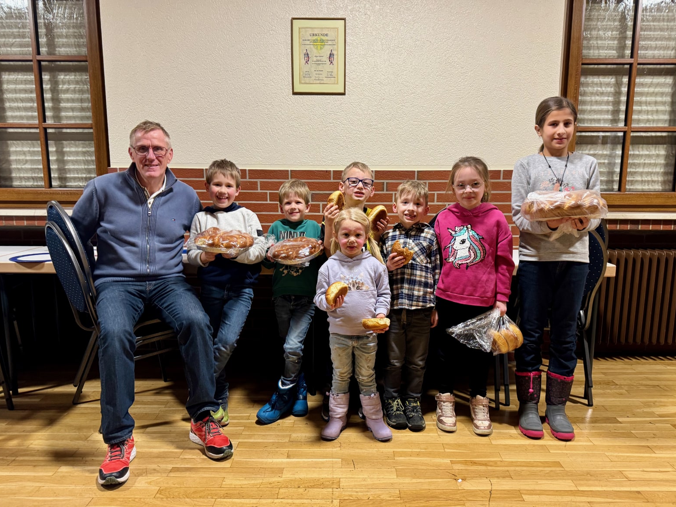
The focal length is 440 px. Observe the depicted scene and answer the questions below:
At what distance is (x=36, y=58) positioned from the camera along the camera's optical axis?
118 inches

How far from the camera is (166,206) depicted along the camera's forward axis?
2.23 metres

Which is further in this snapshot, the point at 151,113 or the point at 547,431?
the point at 151,113

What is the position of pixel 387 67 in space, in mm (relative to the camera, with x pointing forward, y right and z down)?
(2890, 326, -1222)

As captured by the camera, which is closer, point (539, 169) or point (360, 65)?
point (539, 169)

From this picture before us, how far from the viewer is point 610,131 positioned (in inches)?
123

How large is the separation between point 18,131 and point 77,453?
235cm

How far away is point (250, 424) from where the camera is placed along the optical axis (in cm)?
227

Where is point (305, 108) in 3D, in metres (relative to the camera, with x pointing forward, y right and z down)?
(2.94, -0.22, -0.97)

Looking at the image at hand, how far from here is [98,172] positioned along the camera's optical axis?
9.94 ft

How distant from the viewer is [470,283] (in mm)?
2149

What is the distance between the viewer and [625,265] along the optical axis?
3060mm

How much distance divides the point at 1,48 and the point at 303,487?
343 centimetres

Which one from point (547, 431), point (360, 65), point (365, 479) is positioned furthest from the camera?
point (360, 65)

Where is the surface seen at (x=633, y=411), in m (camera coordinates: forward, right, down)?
(2.44, 1.64, 0.87)

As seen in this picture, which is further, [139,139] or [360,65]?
[360,65]

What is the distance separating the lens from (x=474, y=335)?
2.12 metres

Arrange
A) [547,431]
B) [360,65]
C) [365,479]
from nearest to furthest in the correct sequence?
1. [365,479]
2. [547,431]
3. [360,65]

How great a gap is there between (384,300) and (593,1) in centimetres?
262

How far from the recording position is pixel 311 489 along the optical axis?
1774 mm

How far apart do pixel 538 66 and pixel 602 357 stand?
2.11 meters

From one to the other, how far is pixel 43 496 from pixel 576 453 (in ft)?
7.54

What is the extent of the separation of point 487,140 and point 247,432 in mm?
2347
